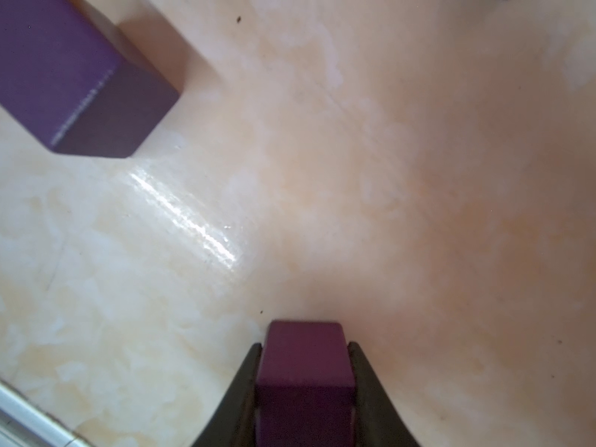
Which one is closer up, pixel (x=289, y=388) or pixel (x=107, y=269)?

pixel (x=289, y=388)

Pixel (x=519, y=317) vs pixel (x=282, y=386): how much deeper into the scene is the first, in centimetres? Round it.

3

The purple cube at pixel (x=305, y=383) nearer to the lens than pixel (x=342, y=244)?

Yes.

